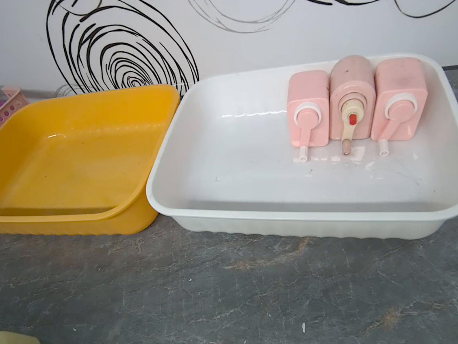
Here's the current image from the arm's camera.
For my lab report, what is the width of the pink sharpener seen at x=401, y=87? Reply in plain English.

Maybe 5.6 centimetres.

